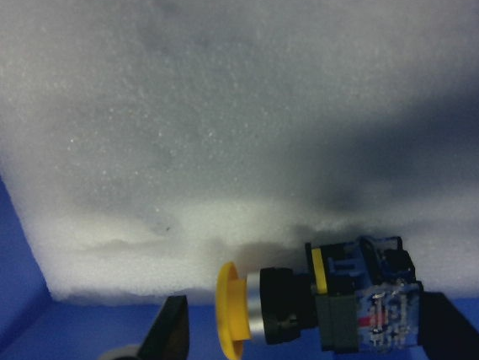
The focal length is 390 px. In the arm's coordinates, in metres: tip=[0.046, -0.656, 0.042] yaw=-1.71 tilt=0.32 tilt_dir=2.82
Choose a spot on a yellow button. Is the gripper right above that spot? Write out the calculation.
Yellow button: at (321, 309)
Going straight down, the gripper lands at: (302, 304)
Error right in the picture ≈ 0.007 m
Error up in the picture ≈ 0.008 m
Picture right, in the arm's axes = (cos(yaw), sin(yaw)) = (cos(-1.71), sin(-1.71)) = (-0.139, -0.990)
Picture up, in the arm's axes = (-sin(yaw), cos(yaw)) = (0.990, -0.139)
Move = error right · picture right + error up · picture up = 0.007 · (-0.139, -0.990) + 0.008 · (0.990, -0.139) = (0.007, -0.008) m
Goal = tip + move = (0.046, -0.656) + (0.007, -0.008) = (0.053, -0.664) m
Length of the move = √(0.007² + (-0.008)²) = 0.011 m
Lined up (within 0.02 m)? 0.011 < 0.02, so yes
